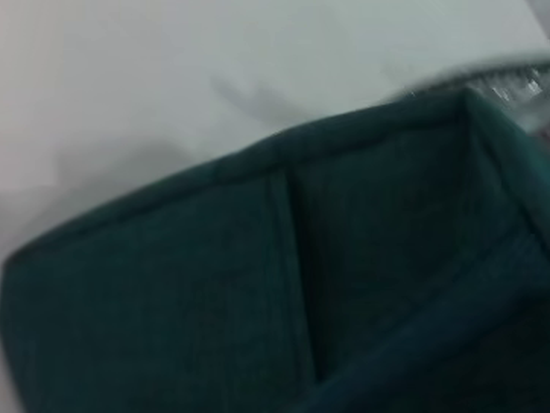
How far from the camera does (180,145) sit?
0.391 meters

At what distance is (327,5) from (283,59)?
77 mm

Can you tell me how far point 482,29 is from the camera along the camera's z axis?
0.689m

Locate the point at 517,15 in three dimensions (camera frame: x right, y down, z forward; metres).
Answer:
(0.202, -0.160, 0.758)

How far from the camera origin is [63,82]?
360 mm

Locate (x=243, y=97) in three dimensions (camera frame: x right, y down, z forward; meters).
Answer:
(-0.015, -0.051, 0.437)

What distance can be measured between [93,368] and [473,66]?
442mm

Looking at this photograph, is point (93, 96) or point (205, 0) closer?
point (93, 96)

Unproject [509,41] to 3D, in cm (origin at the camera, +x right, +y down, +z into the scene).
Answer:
(18.6, -13.1, 71.9)

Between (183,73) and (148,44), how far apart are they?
2.0 cm

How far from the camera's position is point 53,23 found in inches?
14.58

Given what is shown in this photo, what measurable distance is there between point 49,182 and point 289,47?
19.1 cm

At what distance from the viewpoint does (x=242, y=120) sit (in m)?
0.428

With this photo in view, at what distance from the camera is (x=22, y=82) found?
0.345 metres

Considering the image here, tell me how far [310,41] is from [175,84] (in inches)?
4.76

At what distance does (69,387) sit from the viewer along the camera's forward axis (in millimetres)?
278

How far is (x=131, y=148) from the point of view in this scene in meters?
0.369

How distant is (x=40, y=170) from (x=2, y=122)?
0.069ft

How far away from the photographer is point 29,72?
35.0 cm
